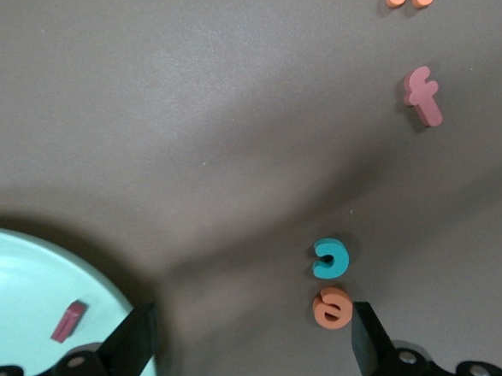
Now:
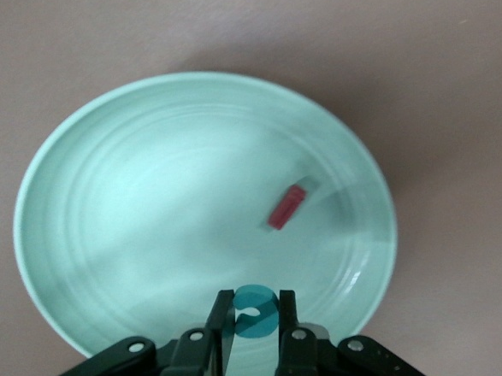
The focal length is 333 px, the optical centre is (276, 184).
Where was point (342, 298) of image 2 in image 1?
out of view
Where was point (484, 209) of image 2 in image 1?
[272, 322]
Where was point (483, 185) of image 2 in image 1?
[264, 300]
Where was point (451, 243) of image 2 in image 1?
[248, 353]
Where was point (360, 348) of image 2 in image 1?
on the gripper
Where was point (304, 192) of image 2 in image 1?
[82, 310]
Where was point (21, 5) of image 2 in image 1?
out of view
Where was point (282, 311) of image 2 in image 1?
on the gripper
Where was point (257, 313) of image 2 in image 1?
out of view
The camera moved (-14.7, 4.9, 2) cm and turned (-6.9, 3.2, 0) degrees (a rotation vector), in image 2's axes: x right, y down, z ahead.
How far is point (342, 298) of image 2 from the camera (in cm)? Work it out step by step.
Same point in image 1: out of view, so can't triangulate
Depth: about 20.5 cm
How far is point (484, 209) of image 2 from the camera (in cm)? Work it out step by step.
Same point in image 1: (272, 322)
Lens distortion: small
With the camera's turn undone = (272, 322) rotated by (6.9, -3.2, 0) degrees = (254, 277)
Parallax in x = 254 - 484 = -230 px
Pixels from centre = 254 - 276 = -22 px
Depth = (focal length * move right - pixels from centre * move ahead) / parallax = (333 * (-14.7) - (-22) * 2) / (-230) = (-4895.1 - (-44)) / (-230) = -4851.1 / (-230) = 21.1 cm
